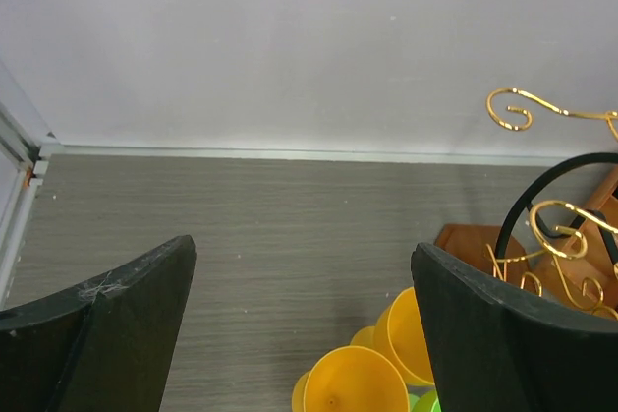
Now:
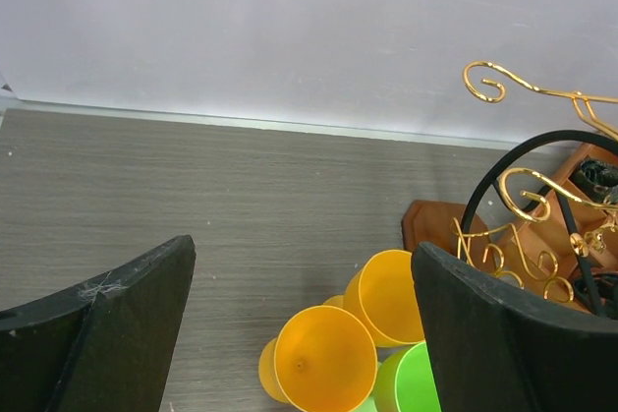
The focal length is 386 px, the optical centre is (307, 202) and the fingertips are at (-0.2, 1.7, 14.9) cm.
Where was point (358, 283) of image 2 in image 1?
[387, 319]
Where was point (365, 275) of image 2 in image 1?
[394, 310]
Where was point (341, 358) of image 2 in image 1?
[372, 396]
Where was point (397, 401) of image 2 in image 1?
out of view
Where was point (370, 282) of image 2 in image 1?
[401, 317]
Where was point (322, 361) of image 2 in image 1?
[354, 398]
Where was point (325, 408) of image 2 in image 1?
out of view
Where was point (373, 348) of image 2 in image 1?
[404, 387]
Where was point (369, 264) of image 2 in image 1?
[399, 298]
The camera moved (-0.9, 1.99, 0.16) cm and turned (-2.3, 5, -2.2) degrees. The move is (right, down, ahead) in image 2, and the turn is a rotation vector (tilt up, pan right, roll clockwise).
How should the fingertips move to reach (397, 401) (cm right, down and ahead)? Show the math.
Match in image 1: out of view, so can't triangulate
Estimated depth ≈ 29.6 cm
Right of the camera ≈ 7.0 cm
Down from the camera ≈ 15.4 cm
Offset = (right, down, depth) - fingertips = (7.0, 15.4, 29.6) - (-0.2, 1.7, 14.9) = (7.2, 13.7, 14.7) cm
Between the fingers? no
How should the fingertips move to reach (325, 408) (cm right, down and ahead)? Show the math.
Match in image 1: out of view, so can't triangulate
Estimated depth ≈ 29.6 cm
Right of the camera ≈ 1.4 cm
Down from the camera ≈ 16.0 cm
Offset = (right, down, depth) - fingertips = (1.4, 16.0, 29.6) - (-0.2, 1.7, 14.9) = (1.6, 14.3, 14.7) cm
Between the fingers? no
